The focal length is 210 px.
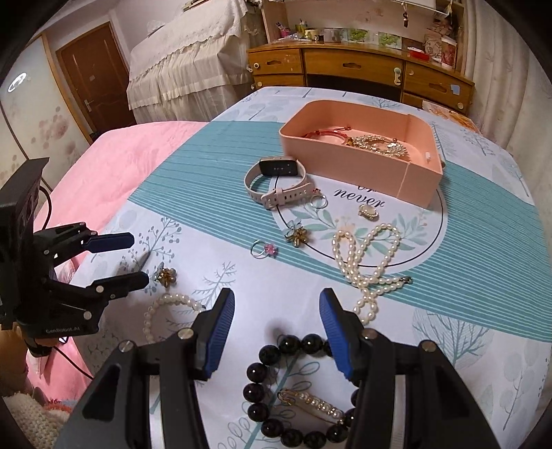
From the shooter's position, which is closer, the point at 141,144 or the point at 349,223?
the point at 349,223

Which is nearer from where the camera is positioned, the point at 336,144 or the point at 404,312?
the point at 404,312

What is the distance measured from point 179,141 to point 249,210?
0.596 meters

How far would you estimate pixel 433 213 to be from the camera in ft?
0.581

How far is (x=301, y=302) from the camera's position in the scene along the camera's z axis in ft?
0.511

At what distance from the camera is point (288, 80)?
92.1cm

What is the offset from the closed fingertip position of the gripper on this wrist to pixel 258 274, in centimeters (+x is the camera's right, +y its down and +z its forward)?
(-1.7, -0.6, 4.6)

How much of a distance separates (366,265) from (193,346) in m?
0.143

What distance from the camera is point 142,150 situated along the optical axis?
672 mm

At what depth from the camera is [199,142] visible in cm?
32.9

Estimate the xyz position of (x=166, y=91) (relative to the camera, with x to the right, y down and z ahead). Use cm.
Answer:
(-86.3, -114.3, 118.0)

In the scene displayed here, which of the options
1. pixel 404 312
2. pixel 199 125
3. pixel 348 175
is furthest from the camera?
pixel 199 125

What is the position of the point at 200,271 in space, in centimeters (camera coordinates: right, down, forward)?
(-7.1, 3.1, 18.5)

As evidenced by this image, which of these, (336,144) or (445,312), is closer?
(445,312)

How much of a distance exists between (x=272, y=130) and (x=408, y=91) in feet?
2.818

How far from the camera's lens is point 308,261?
174 mm

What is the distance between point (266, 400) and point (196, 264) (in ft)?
0.442

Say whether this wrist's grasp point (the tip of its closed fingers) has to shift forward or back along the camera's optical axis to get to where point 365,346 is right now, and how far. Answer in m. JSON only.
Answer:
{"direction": "back", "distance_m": 0.061}

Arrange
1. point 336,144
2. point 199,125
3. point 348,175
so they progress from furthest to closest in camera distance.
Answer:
point 199,125 → point 348,175 → point 336,144

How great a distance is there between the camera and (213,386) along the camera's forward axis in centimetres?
12.7

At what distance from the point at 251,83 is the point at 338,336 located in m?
1.447

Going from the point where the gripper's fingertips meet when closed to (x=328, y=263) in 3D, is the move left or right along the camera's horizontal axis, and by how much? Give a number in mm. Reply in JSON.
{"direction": "right", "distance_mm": 41}

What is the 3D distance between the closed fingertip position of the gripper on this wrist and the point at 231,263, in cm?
7.1

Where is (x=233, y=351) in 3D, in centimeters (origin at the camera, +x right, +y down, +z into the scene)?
(-3.3, 8.6, 14.2)

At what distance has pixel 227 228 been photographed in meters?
0.208

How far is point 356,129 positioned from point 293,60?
0.913m

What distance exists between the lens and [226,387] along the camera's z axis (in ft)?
0.414
